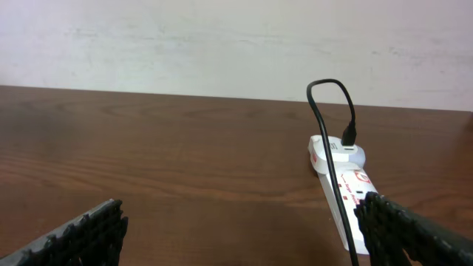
How far do I shift left or right to line up with the black plug? [centimetres] Use a full sentence.
The sideways correction needed to align the end effector with the black plug is 16.0 cm right.
Is the black plug still farther away than 10 cm along the line the tool tip is pointing?
Yes.
